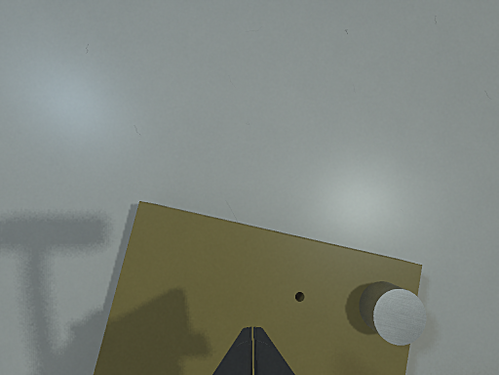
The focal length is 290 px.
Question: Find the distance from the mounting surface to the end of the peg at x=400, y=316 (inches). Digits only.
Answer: 0.9

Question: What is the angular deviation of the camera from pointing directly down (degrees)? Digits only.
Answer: 6

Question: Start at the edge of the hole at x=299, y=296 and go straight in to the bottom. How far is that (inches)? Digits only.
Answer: 0.5

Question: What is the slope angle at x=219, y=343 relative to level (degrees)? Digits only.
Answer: 0

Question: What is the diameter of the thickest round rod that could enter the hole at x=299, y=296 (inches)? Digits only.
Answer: 0.3

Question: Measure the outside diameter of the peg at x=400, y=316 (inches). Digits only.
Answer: 1.4

